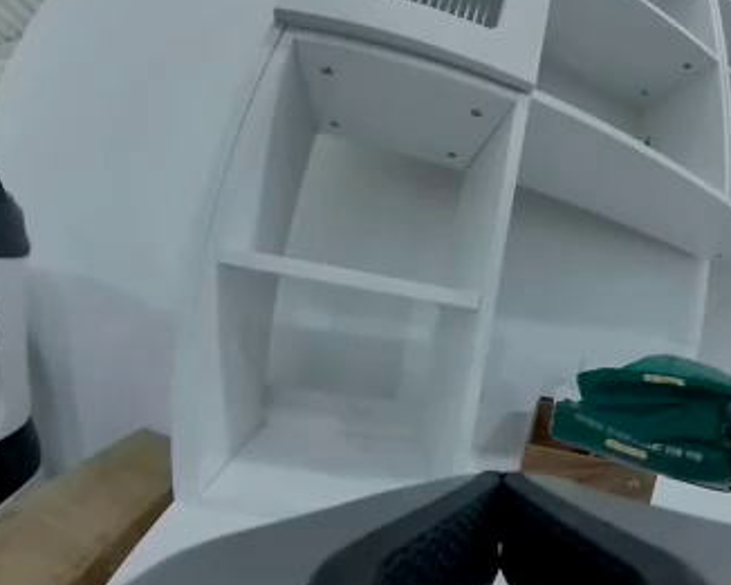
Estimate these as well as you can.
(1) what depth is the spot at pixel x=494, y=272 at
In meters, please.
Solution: The camera is 0.324 m from the spot at pixel x=494, y=272.
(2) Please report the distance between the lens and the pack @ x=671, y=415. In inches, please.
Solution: Its depth is about 5.9 in.
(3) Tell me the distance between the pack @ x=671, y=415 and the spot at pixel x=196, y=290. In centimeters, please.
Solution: Straight line: 40.0 cm.
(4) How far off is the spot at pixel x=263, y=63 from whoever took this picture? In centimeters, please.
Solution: Around 33.5 cm.
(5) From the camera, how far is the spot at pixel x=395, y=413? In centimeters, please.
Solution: Maybe 55.6 cm.
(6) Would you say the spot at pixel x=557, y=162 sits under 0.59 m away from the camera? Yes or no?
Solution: yes
